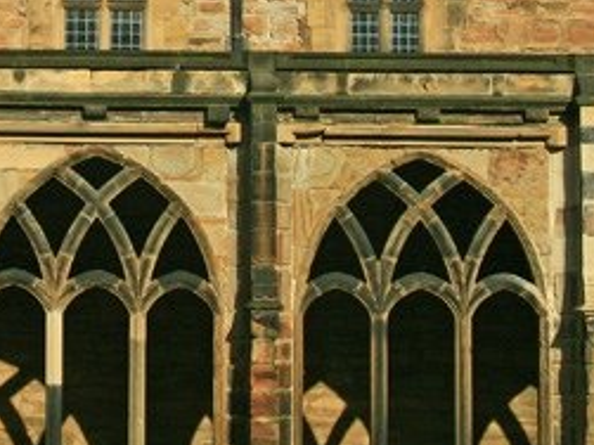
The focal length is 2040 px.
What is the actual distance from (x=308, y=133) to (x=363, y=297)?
205 cm

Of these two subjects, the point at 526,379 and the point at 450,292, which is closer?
the point at 450,292

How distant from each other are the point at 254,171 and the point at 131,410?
315cm

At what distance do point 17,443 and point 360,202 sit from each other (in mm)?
5810

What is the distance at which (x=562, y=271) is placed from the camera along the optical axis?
24.5 m

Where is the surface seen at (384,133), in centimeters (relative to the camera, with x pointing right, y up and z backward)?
(103, 105, -2437)

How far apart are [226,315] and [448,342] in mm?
5542

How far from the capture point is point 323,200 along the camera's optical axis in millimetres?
24314

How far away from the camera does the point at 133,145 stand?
24103 millimetres

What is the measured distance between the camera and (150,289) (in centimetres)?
2396

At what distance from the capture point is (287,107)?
24.2 m

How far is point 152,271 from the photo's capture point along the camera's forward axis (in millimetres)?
25441

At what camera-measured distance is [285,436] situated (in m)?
23.9

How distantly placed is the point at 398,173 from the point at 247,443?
4.53 m

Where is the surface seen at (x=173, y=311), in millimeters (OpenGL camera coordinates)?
(-1727, -1249, -28615)

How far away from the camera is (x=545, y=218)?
24.5 meters

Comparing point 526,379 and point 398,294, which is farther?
point 526,379

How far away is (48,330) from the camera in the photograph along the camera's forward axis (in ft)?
77.7

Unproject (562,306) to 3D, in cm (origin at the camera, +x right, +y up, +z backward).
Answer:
(313, -100, -2453)

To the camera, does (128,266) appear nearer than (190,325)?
Yes

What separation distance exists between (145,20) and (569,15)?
233 inches
